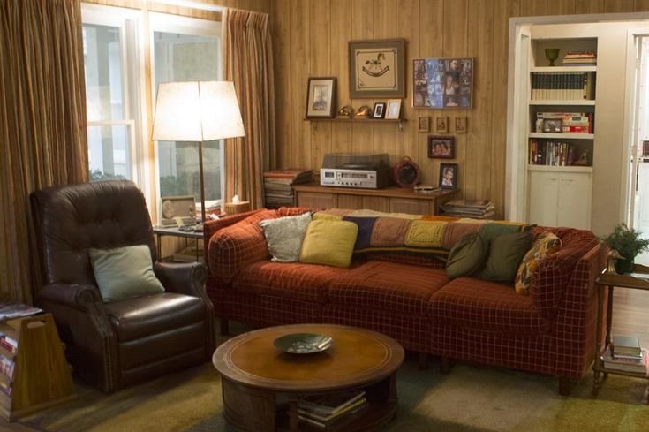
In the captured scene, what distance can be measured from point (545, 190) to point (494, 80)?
1.70m

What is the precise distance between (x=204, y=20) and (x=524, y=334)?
3.54 metres

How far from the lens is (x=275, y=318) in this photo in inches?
183

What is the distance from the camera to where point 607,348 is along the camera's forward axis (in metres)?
4.00

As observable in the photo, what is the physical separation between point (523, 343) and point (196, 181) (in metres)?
3.04

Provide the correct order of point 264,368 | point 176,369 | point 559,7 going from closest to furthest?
point 264,368, point 176,369, point 559,7

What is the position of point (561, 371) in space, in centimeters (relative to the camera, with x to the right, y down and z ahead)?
(119, 78, 381)

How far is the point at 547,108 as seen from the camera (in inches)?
280

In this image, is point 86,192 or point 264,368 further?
point 86,192

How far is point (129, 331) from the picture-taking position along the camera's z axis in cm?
390

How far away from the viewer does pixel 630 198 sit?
6.96 m

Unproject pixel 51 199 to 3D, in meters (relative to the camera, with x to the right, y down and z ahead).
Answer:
(-1.53, -0.09, 4.24)

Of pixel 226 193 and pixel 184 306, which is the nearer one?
pixel 184 306

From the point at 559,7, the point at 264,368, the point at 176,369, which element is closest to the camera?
the point at 264,368

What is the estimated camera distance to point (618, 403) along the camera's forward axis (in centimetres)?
373

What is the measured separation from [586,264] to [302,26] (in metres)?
3.70

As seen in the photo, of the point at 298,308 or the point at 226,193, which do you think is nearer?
the point at 298,308

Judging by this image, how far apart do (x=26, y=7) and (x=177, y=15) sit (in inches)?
59.4

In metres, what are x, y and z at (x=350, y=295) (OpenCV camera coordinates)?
(0.15, 0.45, 4.32)

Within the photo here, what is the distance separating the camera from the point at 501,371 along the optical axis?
4180 millimetres

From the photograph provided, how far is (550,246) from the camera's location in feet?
13.3

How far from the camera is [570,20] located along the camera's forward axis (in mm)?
5387

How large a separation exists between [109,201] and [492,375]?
244 centimetres
